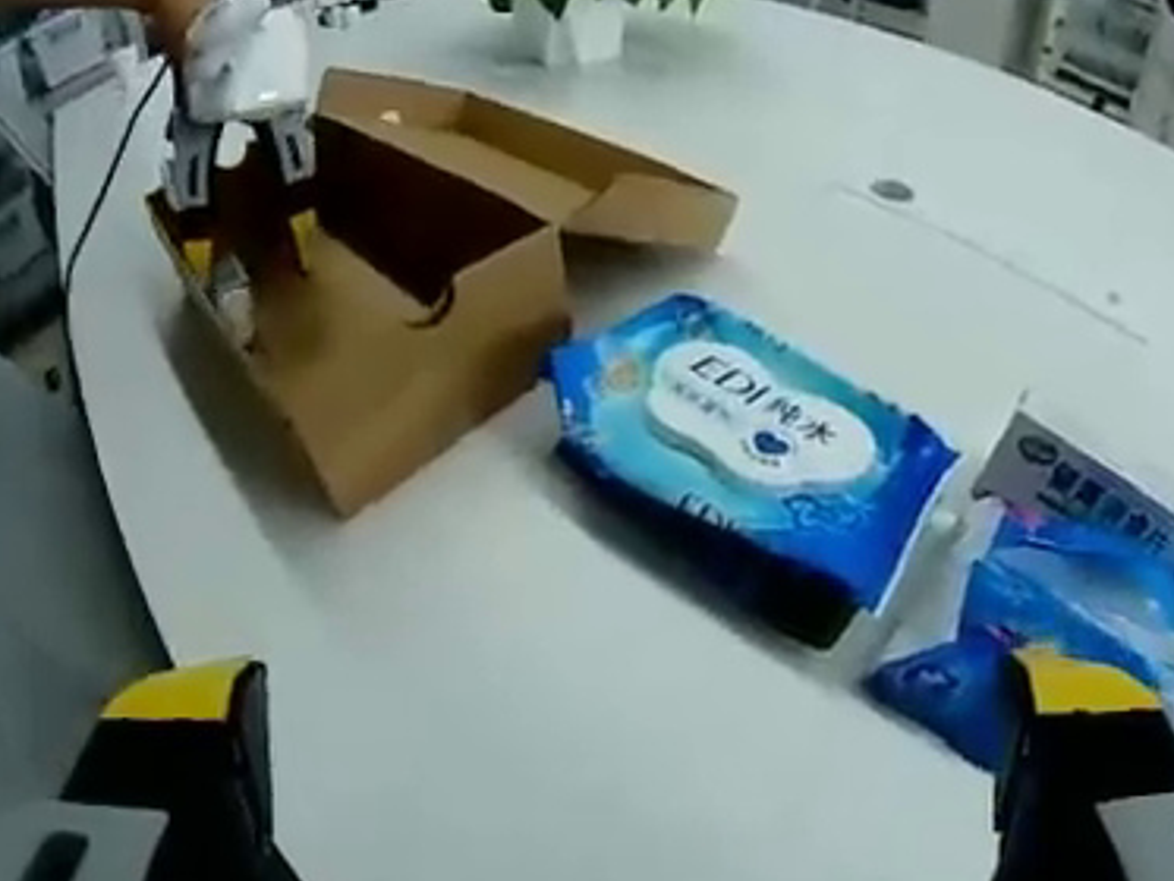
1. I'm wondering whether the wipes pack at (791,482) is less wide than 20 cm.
Yep.
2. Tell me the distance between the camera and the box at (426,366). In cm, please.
28.6
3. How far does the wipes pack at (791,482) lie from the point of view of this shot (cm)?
25.3
